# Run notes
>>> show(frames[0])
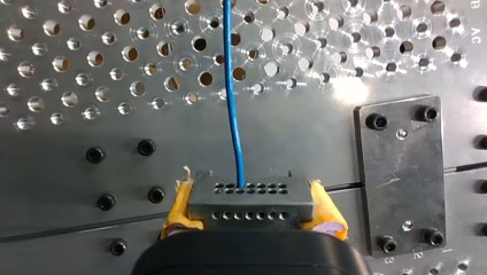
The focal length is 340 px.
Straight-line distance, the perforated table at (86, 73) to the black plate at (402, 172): 199mm.
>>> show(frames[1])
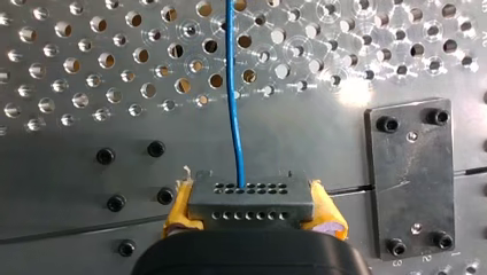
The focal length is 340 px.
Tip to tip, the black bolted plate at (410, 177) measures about 101mm.
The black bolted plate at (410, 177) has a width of 51mm.
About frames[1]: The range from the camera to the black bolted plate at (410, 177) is 217mm.
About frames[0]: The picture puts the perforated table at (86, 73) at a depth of 201mm.
